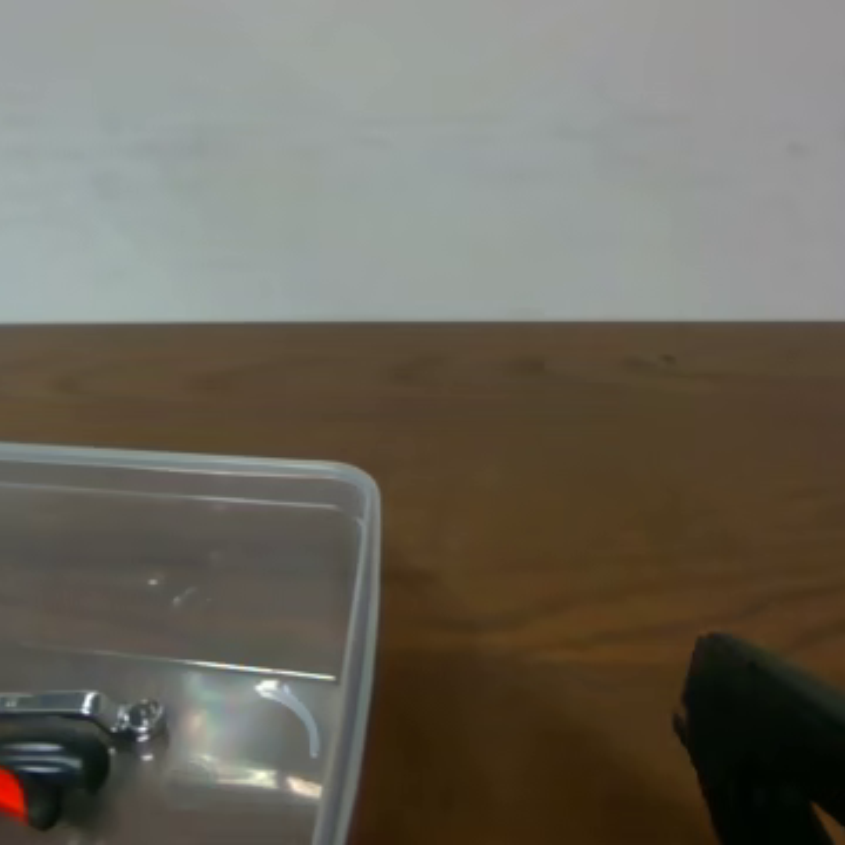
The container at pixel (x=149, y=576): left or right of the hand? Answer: left
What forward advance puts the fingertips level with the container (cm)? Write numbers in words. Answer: eighteen centimetres
